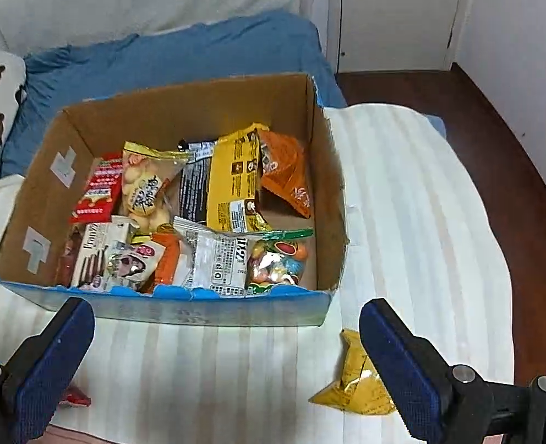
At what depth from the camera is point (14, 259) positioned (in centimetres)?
30.6

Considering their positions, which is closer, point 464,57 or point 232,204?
point 232,204

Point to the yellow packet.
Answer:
(354, 382)

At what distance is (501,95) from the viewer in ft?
4.93

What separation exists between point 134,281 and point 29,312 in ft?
0.54

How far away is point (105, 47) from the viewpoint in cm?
125.6

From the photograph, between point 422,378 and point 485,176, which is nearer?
point 422,378

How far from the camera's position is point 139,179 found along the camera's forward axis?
423mm

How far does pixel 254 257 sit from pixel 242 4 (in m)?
1.46

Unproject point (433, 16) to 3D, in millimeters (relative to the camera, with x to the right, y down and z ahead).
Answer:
(1034, -1209, 1641)

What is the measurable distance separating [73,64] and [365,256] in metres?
1.46

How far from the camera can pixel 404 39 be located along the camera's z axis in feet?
5.89

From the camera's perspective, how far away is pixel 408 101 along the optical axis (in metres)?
1.77

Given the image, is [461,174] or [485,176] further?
[485,176]

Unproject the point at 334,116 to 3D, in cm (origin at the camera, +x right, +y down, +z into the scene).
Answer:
(10.2, -16.5, 52.0)

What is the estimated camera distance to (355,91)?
181.7 cm

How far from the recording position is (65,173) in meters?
0.41

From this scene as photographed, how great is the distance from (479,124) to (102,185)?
1.94 metres
